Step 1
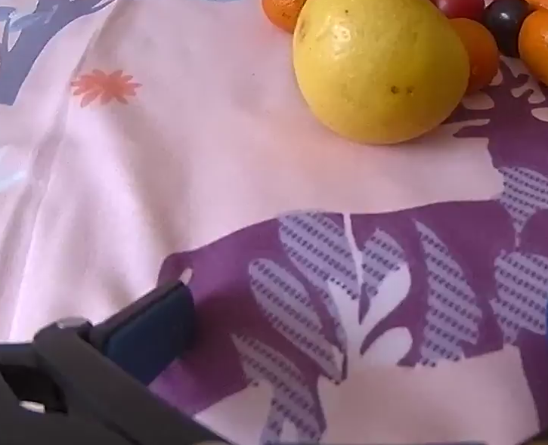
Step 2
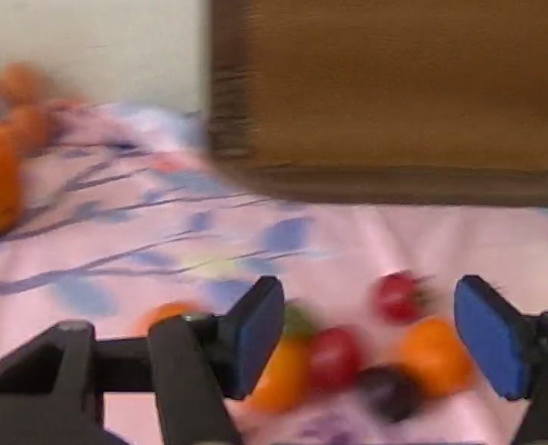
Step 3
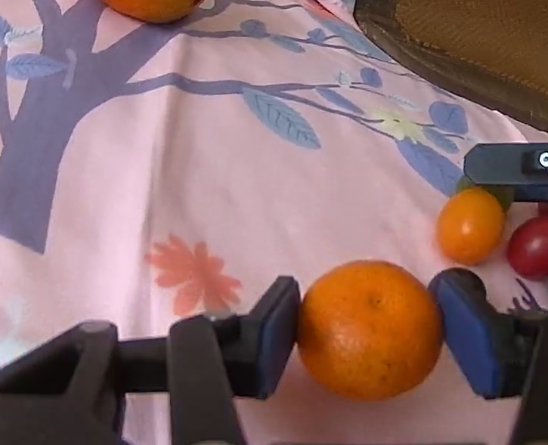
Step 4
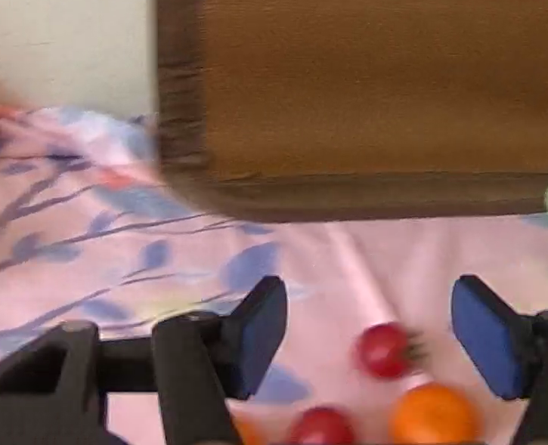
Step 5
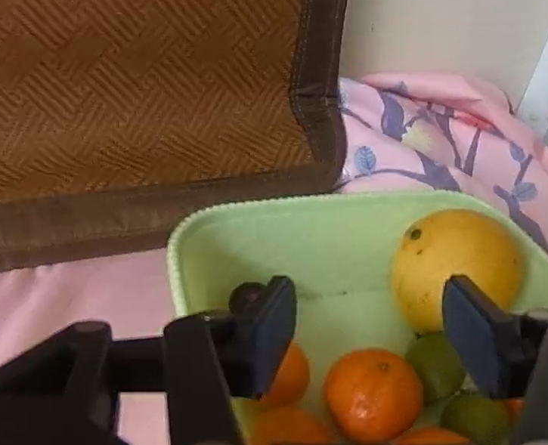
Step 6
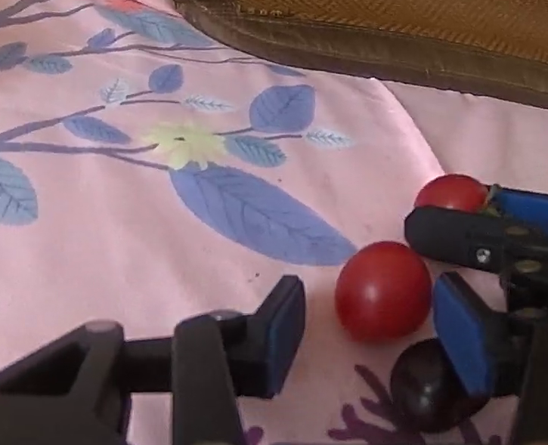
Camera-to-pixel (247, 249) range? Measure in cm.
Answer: I'd estimate 18.9 cm.
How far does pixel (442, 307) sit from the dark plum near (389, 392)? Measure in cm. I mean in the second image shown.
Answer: Around 9.6 cm, point to point.
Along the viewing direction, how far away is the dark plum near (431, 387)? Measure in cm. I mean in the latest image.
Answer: Around 14.4 cm.
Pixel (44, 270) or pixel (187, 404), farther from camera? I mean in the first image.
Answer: I'd go with pixel (44, 270).
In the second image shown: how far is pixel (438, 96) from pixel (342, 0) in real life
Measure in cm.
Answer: Around 12.0 cm, point to point.
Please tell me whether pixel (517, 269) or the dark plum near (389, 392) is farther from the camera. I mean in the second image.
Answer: Pixel (517, 269).
